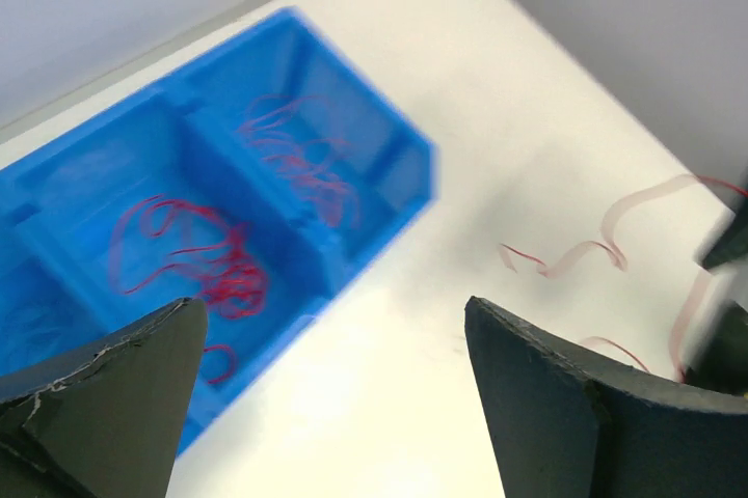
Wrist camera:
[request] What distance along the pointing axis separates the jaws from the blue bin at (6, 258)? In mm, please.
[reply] 156 millimeters.
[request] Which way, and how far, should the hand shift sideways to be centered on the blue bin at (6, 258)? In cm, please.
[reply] Left: 28.2 centimeters.
